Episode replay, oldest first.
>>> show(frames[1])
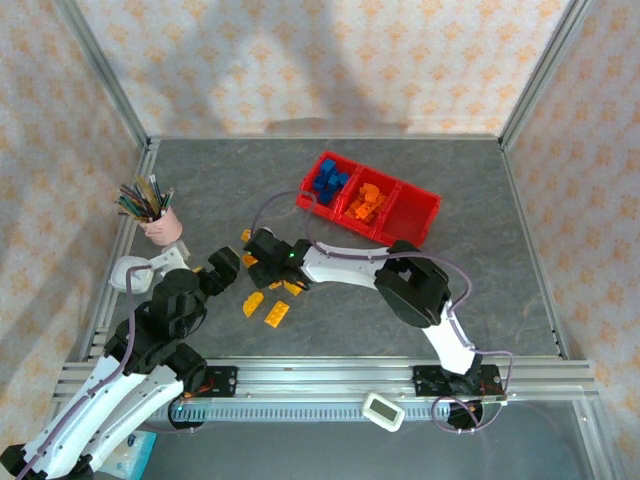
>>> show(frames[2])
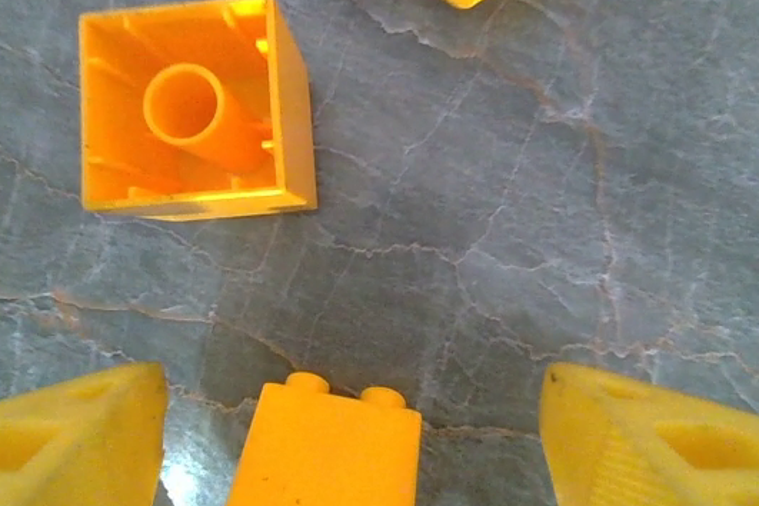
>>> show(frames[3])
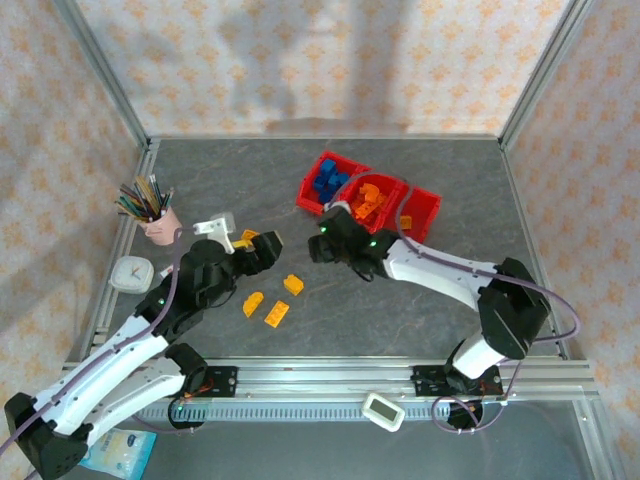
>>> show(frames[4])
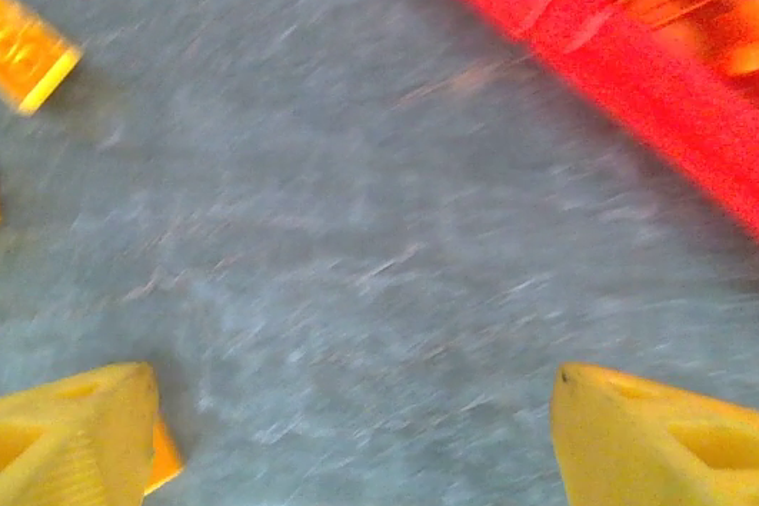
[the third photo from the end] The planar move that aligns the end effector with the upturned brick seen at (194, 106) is 2.7 centimetres to the left and 4.2 centimetres up.
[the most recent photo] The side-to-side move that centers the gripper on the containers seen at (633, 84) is 9.1 centimetres to the right.
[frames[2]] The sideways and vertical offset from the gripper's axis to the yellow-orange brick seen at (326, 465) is 0.5 centimetres to the left and 1.6 centimetres down.
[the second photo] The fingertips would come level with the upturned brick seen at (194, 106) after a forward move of 2.3 centimetres.
